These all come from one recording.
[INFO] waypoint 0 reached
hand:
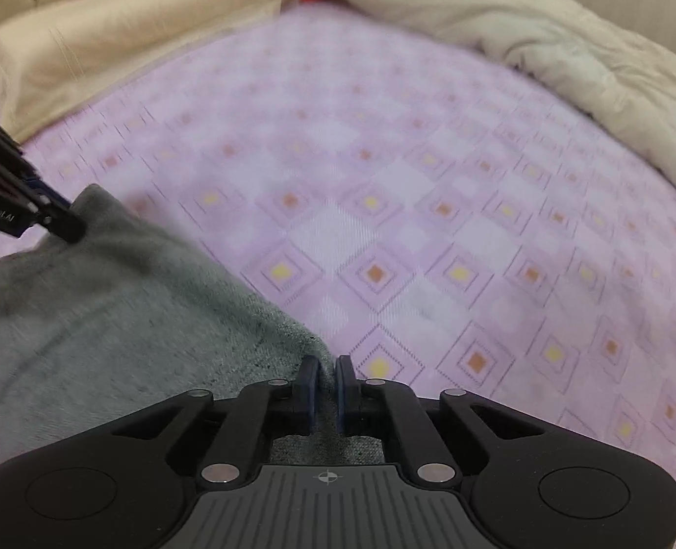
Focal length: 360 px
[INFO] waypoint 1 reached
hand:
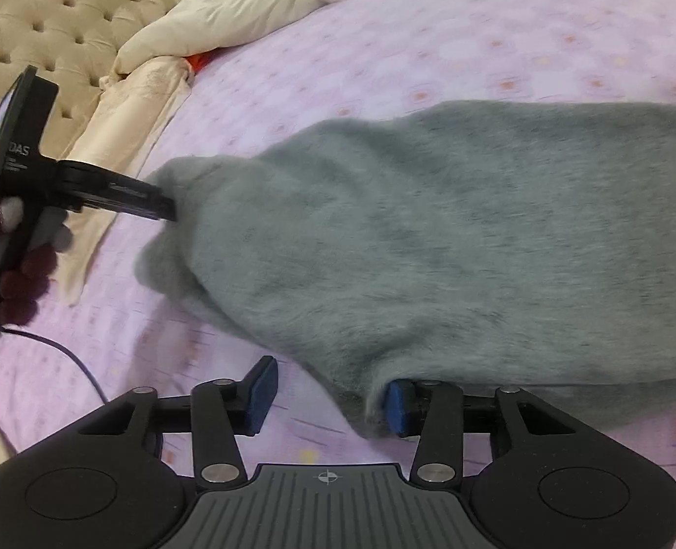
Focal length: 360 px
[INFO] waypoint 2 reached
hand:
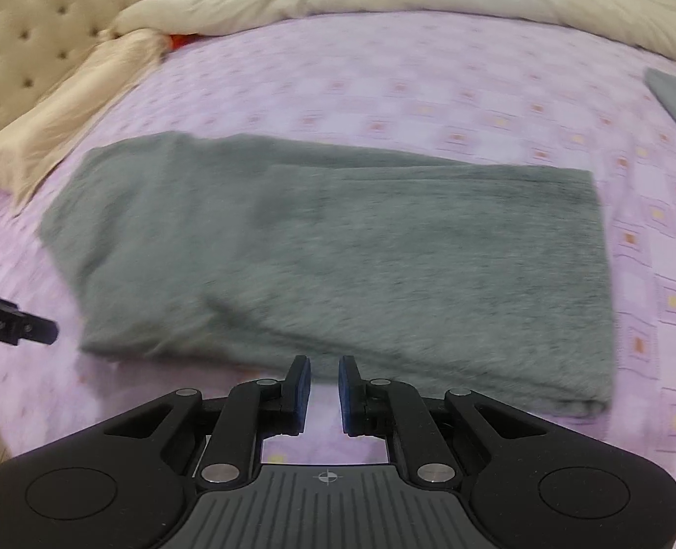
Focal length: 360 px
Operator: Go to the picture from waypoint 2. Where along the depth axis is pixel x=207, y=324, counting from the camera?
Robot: Looks like 0.231 m.
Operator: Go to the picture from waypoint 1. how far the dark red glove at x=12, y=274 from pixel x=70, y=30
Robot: About 0.957 m.
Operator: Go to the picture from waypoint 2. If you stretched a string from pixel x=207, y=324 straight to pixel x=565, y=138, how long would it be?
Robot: approx 0.345 m
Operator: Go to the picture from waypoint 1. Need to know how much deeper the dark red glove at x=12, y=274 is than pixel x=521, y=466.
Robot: I'd say 0.130 m.
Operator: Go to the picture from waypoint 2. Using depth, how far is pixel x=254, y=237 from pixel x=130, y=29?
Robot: 0.931 m or so.
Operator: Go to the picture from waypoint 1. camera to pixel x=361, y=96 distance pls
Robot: Approximately 0.318 m.
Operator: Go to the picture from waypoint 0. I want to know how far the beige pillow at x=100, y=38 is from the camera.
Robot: Roughly 0.306 m.
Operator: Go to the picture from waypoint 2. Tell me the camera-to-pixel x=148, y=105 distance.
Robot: Estimated at 0.550 m.
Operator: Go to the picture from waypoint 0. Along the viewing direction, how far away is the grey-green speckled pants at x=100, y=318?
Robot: The camera is 0.156 m from the grey-green speckled pants at x=100, y=318.
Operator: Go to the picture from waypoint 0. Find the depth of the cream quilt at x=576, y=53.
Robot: 0.370 m or so.
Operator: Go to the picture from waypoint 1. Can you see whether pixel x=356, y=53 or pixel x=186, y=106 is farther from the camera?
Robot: Pixel x=186, y=106 is more distant.
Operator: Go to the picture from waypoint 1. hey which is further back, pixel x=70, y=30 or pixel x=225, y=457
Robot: Pixel x=70, y=30 is the farther one.
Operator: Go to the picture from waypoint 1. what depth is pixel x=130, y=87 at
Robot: Pixel x=130, y=87 sits about 0.608 m away.
